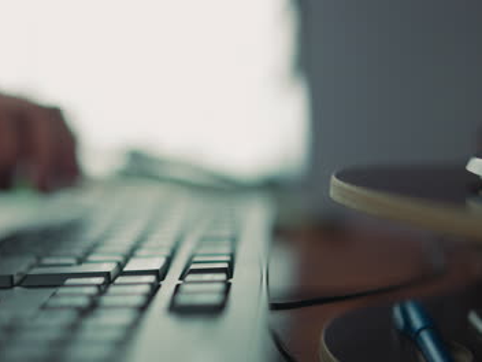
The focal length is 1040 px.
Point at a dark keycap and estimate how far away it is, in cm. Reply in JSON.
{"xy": [69, 273], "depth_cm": 38.4}
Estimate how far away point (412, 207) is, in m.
0.340
